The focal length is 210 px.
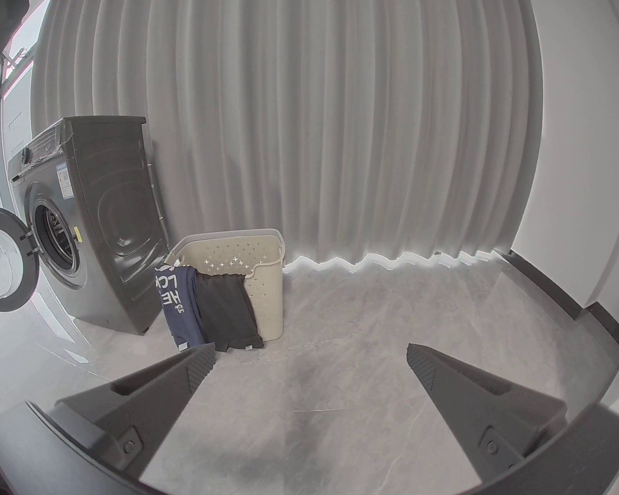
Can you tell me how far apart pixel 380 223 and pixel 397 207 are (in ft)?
0.426

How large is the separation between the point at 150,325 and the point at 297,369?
66.8 centimetres

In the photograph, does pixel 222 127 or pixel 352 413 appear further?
pixel 222 127

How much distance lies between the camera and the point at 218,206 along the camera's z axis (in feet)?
3.378

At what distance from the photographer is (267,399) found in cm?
53.3

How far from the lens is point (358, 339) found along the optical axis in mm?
742

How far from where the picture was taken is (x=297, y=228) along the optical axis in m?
1.074

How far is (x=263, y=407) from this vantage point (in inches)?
20.10

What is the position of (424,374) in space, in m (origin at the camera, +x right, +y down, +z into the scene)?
(0.057, 0.064, 0.086)

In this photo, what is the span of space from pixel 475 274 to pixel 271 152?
1380 millimetres

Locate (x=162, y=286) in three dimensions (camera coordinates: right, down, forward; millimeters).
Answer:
(-416, 113, 504)

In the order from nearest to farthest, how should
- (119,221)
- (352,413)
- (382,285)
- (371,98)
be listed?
(352,413), (119,221), (371,98), (382,285)

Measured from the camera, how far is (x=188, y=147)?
0.867 meters

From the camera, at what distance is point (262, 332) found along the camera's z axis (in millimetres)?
695

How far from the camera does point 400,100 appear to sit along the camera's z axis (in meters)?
0.803

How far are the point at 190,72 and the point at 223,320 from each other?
1.030m

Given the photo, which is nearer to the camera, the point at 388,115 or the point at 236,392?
the point at 236,392

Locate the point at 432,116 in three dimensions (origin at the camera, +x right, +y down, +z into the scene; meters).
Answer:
(0.632, -0.664, 0.838)

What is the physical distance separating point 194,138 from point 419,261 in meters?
1.434

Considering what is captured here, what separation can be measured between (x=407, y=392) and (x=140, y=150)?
1334mm

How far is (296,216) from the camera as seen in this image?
3.424 feet

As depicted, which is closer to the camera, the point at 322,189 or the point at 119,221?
the point at 119,221

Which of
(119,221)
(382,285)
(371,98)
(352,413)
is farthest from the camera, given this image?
(382,285)
